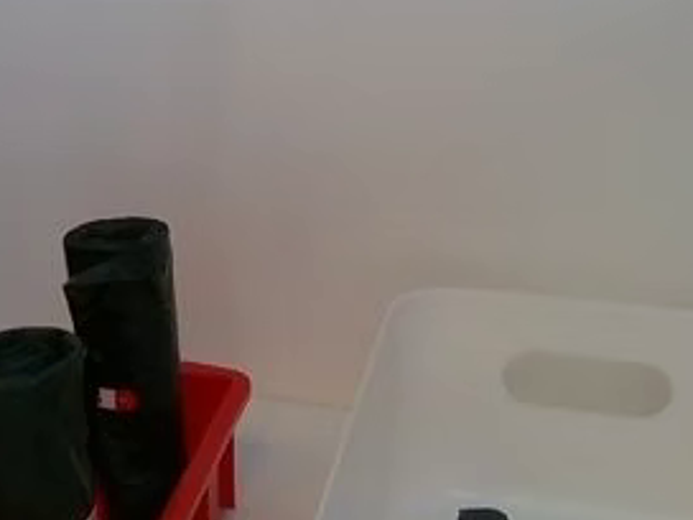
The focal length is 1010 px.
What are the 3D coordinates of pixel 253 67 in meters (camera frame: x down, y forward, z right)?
(-0.105, 0.541, -0.051)

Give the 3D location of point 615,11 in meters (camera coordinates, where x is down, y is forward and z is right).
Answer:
(-0.120, 0.498, 0.128)

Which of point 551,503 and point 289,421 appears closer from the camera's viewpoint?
point 551,503

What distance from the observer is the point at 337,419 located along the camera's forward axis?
0.600 m

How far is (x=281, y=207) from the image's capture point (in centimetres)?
57.0

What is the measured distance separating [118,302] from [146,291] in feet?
0.042

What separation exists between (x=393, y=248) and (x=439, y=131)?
7.2 centimetres

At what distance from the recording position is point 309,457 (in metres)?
0.561

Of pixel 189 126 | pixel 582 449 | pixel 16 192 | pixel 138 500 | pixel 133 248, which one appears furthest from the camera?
pixel 16 192

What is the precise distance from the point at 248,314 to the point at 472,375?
0.155 m

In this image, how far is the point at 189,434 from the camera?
1.646ft

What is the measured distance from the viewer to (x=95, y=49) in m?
0.553

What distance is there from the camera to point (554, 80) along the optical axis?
1.690 feet

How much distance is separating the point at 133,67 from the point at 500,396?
0.266m

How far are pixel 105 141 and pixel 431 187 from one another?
0.189 metres

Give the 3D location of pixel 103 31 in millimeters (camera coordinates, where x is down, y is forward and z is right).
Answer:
(-128, 549, -136)

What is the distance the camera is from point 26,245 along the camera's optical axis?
2.004ft

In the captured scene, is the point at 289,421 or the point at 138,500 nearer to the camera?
the point at 138,500

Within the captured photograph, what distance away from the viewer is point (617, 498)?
1.673ft

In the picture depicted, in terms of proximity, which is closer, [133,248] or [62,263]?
[133,248]

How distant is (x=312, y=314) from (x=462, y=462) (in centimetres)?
12.8

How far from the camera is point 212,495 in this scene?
0.467 m

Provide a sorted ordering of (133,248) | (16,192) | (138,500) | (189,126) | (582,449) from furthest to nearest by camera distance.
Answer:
(16,192) → (189,126) → (582,449) → (138,500) → (133,248)
